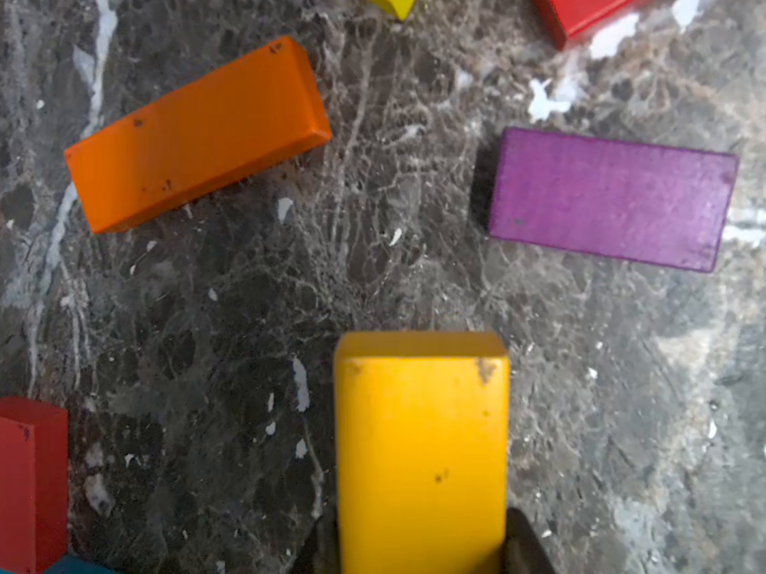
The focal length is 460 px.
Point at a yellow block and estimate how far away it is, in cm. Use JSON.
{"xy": [419, 383], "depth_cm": 7.6}
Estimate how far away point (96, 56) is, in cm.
16.5
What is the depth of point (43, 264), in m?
0.18
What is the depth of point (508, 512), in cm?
9.0
